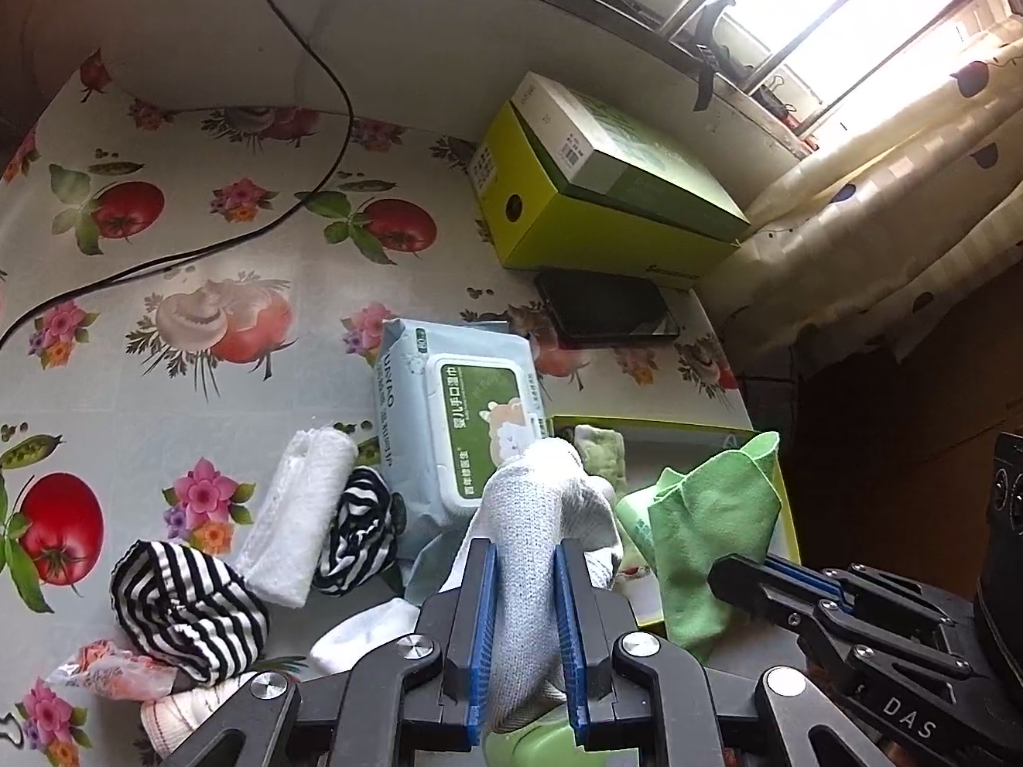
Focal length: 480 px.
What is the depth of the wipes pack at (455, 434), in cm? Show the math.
Real size ~ 9.8 cm
Edges: (380, 440), (544, 428)
Apparent size = sqrt((544 - 380)**2 + (440 - 428)**2) = 164 px
Distance from the camera = focal length * real size / apparent size = 480 * 9.8 / 164 = 28.7 cm
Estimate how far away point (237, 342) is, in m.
0.28
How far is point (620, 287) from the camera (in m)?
0.47
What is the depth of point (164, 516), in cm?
21.7
